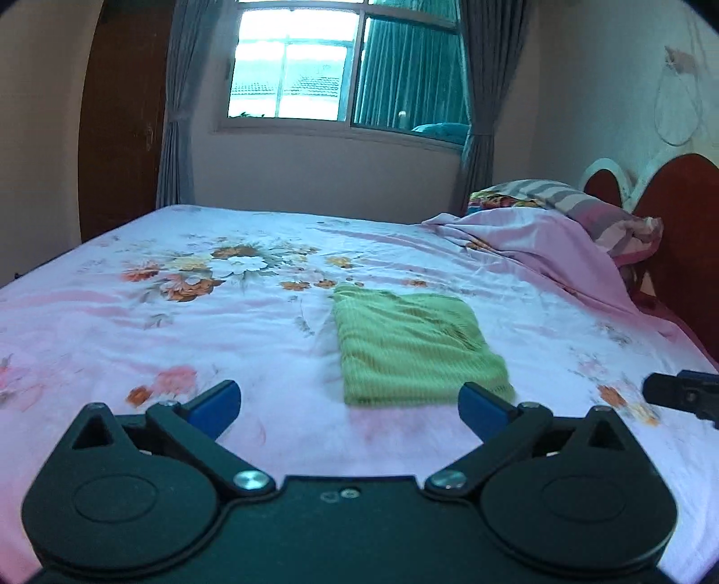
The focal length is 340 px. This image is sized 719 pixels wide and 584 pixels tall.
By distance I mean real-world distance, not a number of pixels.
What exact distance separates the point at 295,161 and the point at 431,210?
886 mm

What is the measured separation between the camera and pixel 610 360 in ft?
1.625

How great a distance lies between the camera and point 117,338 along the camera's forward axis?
398mm

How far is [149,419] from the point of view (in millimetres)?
79

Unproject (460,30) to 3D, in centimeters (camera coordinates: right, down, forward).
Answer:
(68.1, -170.3, 147.8)

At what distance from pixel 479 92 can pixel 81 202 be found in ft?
9.515

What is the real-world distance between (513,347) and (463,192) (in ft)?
5.174

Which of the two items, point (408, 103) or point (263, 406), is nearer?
point (263, 406)

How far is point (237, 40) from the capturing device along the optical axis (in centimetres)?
158.1

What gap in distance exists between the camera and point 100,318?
43.7 centimetres

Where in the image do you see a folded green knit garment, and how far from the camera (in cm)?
(414,348), 42.9 cm

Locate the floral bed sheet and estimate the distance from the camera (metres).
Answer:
[179,324], 0.459 metres

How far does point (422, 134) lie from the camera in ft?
6.093

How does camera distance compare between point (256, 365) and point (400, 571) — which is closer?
point (400, 571)

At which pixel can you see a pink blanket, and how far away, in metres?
[539,242], 0.831 metres

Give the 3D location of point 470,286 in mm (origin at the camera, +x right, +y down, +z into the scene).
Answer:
(271, -39, 727)

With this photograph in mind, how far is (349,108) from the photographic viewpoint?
1820 mm

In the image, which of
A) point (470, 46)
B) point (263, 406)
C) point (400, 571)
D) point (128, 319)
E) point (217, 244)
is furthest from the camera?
point (470, 46)

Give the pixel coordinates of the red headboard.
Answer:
[674,202]

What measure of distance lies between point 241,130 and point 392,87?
1009 mm

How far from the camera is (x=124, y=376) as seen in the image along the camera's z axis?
330 millimetres
